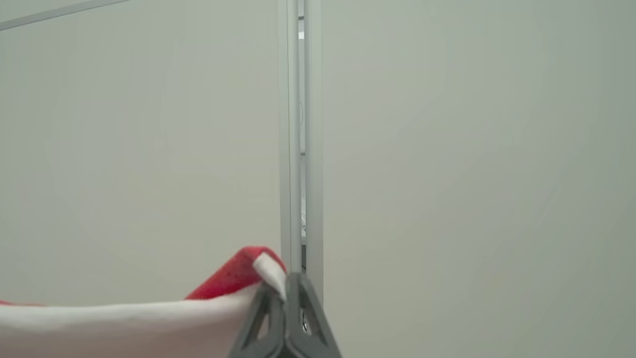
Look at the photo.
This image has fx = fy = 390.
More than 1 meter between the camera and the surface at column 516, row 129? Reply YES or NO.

NO

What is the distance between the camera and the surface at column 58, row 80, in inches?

About 33.1 inches

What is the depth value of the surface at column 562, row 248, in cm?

About 60.6 centimeters

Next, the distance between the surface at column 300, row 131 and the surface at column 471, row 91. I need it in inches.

About 11.1 inches

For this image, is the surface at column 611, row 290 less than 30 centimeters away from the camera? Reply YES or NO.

NO

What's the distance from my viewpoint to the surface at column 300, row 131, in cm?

About 71.7 centimeters

